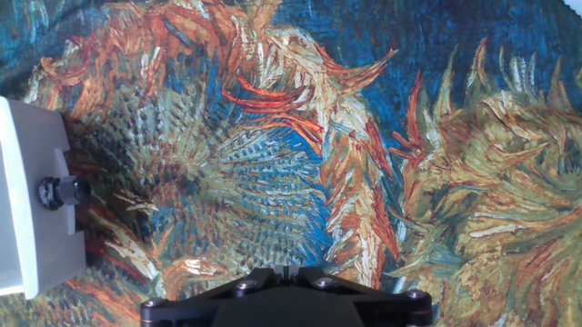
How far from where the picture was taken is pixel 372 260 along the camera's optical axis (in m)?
0.43

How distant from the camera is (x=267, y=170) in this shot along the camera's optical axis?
0.43 m

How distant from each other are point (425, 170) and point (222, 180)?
0.699 feet

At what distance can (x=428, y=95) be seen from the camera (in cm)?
43.3

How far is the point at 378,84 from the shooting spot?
1.420 ft

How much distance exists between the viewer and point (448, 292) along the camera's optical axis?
0.43 metres

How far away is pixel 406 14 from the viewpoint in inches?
17.12

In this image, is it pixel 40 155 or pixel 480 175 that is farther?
pixel 480 175

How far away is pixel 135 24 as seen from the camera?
0.43 meters

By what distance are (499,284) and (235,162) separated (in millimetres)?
304

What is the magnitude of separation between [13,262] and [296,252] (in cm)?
28.9

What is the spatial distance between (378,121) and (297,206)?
0.406 feet

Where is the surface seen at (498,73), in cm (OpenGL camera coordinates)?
(21.6, 9.1, -43.5)

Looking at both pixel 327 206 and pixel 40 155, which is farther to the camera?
pixel 327 206

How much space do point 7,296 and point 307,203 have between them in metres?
0.32

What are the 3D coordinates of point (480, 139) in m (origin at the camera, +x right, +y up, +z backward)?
(0.196, 0.021, -0.433)

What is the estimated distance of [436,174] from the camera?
1.416ft

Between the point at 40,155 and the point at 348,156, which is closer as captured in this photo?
the point at 40,155

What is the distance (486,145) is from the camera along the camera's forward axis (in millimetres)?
433

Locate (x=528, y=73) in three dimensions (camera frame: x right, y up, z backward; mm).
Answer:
(247, 91, -435)

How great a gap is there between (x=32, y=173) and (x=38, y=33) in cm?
16.9
